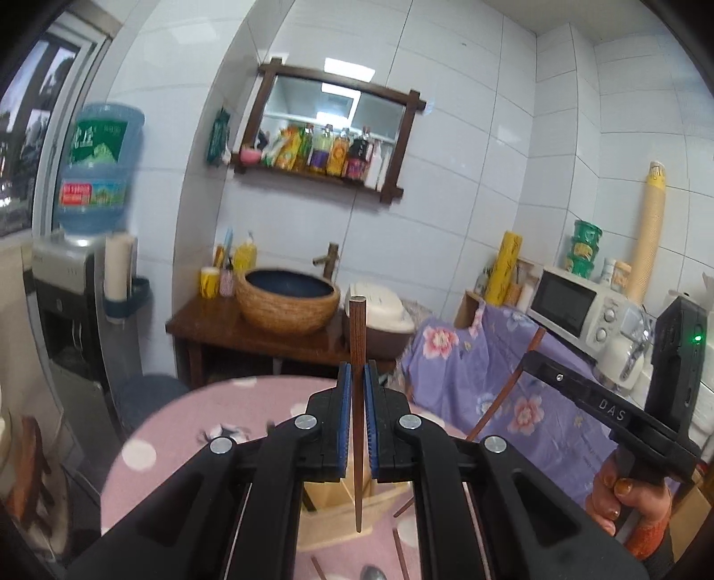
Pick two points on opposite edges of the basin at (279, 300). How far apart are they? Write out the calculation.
Real size ≈ 34.4 cm
Opposite edges: (237, 299), (338, 304)
Apparent size = √((338 - 237)² + (304 - 299)²) = 101 px
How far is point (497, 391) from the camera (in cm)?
97.5
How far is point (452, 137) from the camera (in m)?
1.118
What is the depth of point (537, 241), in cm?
113.6
